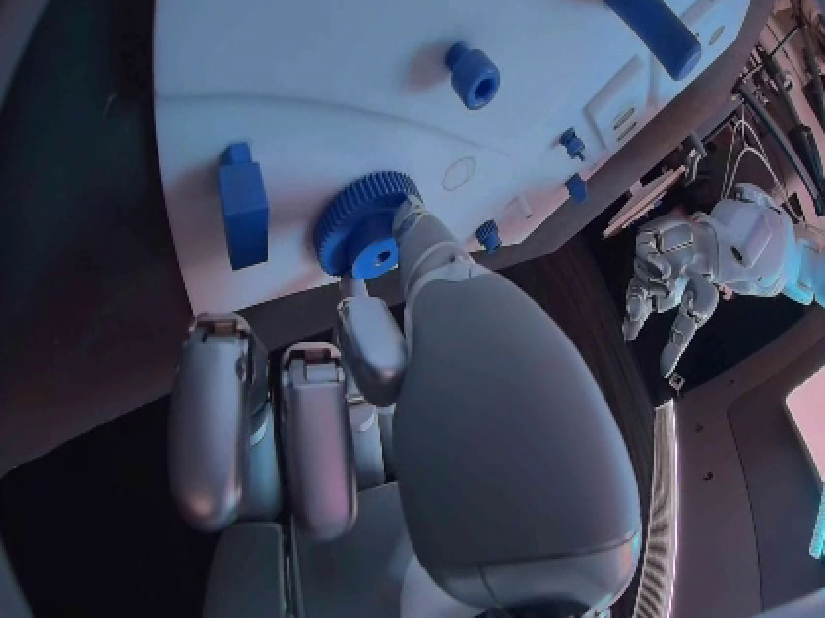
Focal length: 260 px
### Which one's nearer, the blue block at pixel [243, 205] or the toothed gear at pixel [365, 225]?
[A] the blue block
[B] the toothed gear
A

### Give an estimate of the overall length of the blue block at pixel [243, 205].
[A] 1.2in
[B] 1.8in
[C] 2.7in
A

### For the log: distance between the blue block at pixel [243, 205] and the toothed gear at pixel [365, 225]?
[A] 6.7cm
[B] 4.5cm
A

